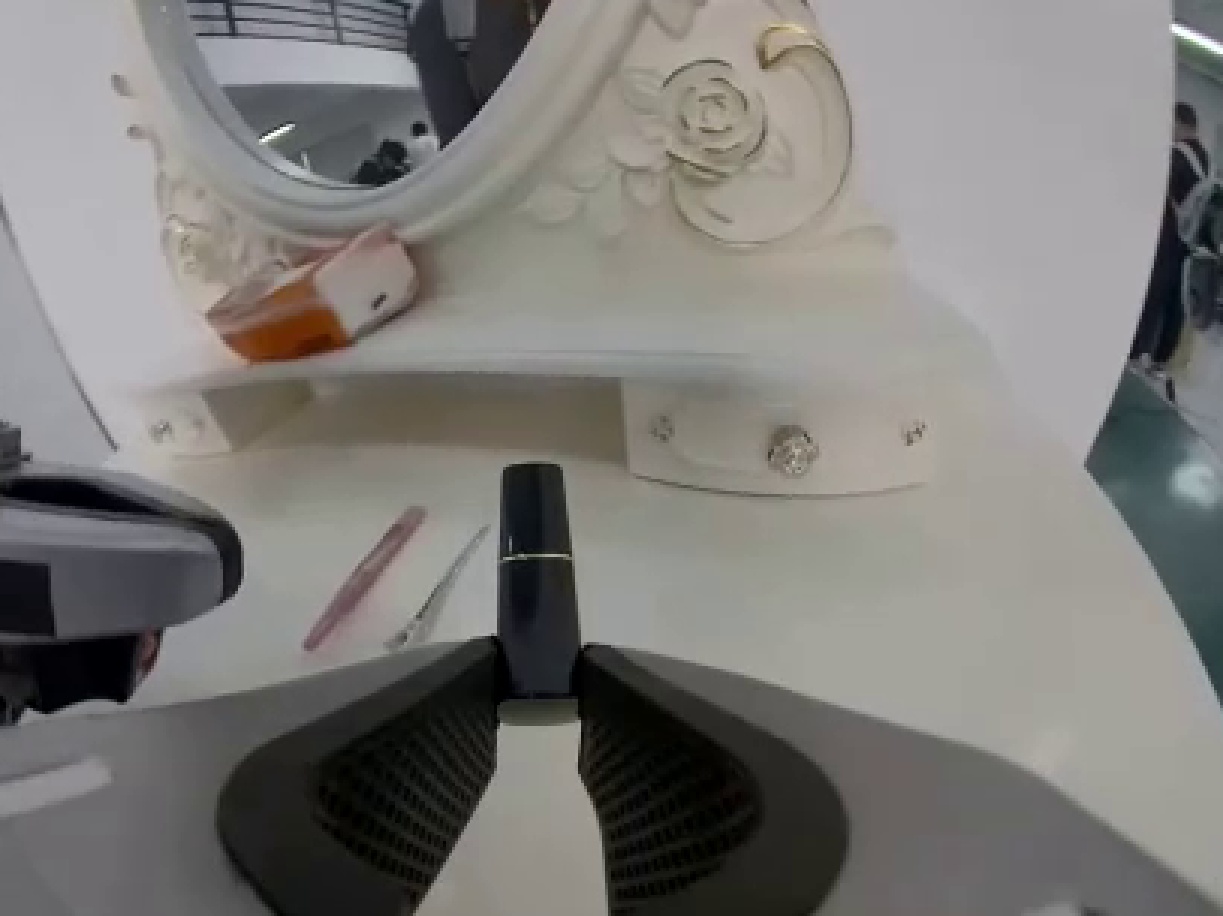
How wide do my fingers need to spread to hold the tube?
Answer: 2.0 cm.
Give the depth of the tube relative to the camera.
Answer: 12.1 cm.
